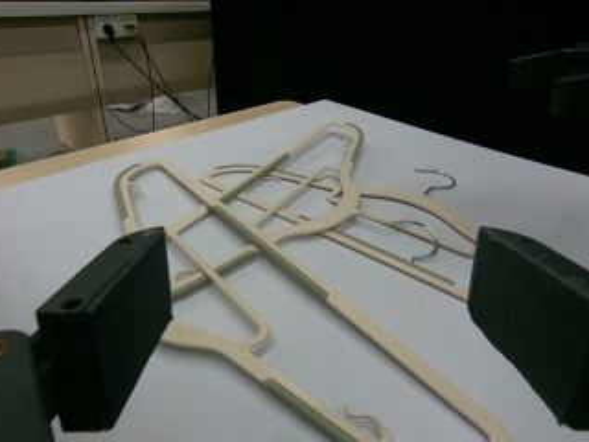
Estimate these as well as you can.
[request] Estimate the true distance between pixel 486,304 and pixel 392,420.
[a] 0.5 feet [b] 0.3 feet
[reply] a
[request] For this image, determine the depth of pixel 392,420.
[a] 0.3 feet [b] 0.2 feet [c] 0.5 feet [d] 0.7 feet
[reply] d
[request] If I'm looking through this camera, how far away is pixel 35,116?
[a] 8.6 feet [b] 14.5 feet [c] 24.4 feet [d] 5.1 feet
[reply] d
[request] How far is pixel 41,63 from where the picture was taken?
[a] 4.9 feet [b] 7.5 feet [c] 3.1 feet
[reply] a
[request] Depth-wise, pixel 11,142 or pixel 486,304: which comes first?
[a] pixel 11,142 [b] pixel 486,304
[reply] b
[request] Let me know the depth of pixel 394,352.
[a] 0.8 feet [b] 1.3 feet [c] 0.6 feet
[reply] a
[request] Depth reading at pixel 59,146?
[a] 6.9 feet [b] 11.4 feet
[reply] a
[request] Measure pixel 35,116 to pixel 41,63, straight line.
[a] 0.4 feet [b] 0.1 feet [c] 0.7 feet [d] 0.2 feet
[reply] c
